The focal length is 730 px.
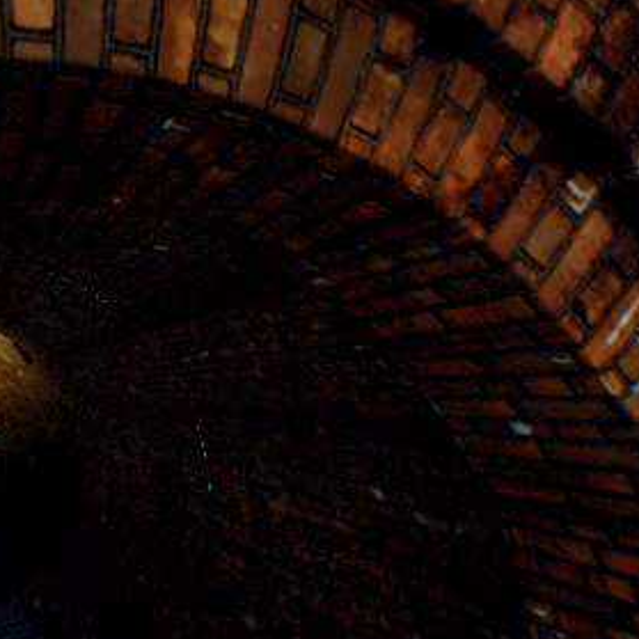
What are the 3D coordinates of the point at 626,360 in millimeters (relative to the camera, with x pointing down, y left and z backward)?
(93, -680, -1884)

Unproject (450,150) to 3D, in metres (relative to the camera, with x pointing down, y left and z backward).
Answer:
(-0.36, -0.26, -1.63)

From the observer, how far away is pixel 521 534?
249 centimetres

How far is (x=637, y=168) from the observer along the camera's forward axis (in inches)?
68.0

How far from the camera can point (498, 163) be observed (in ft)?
5.57

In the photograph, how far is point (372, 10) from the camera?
1.49 meters

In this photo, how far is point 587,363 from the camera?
185 cm

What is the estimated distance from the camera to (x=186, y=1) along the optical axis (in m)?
1.27

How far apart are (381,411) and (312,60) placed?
272 cm

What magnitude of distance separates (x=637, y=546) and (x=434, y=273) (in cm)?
90

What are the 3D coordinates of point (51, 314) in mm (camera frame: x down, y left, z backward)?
(-57, 3235, -8315)

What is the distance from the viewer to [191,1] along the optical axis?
127 cm

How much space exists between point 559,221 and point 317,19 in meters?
0.74

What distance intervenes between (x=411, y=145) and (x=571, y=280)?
0.52m

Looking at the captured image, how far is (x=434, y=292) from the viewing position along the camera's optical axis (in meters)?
1.99

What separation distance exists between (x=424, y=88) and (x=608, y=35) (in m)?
0.40

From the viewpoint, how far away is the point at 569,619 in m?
2.43

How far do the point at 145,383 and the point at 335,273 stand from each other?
544 cm
